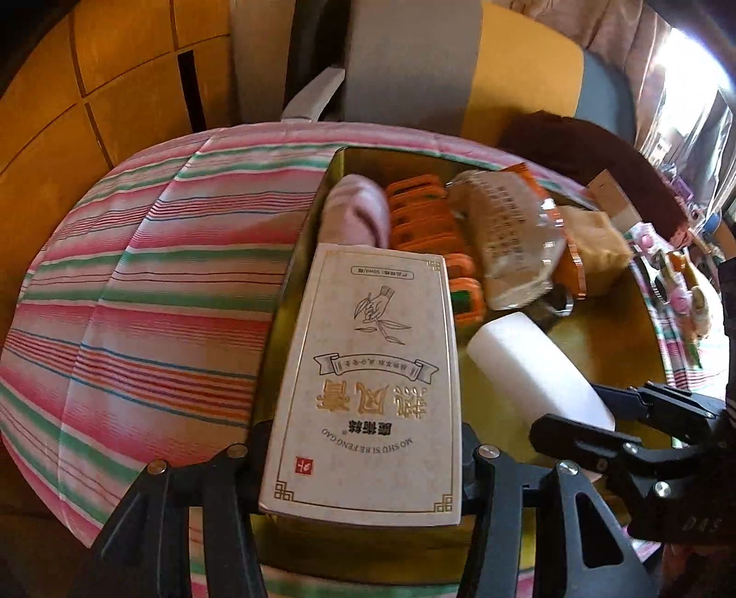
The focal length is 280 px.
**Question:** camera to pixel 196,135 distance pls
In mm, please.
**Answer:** Roughly 322 mm.

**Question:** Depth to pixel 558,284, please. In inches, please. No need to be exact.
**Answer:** Roughly 6 in.

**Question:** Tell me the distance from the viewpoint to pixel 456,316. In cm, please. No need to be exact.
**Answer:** Roughly 15 cm.

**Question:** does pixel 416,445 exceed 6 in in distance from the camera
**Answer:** No.

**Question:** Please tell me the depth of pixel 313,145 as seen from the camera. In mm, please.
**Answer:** Roughly 291 mm.

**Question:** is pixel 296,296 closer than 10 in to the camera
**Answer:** Yes.

